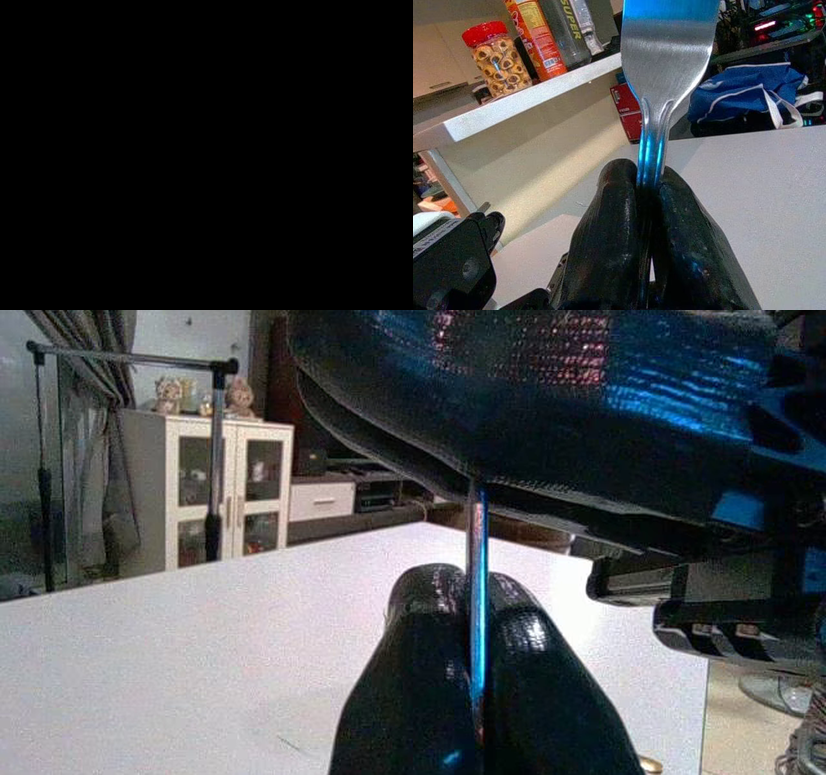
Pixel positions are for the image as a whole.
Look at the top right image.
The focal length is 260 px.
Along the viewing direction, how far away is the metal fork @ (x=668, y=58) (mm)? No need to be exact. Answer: 94 mm
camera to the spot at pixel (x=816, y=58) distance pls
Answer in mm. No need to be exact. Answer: 818 mm
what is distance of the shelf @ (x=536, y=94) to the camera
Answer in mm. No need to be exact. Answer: 484 mm
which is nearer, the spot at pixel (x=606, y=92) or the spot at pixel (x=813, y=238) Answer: the spot at pixel (x=813, y=238)
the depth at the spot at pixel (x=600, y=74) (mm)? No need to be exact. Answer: 620 mm
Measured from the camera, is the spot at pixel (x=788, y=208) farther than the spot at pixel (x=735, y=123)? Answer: no
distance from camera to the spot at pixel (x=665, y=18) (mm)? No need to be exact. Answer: 95 mm
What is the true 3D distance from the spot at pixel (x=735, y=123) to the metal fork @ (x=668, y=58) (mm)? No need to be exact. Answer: 780 mm
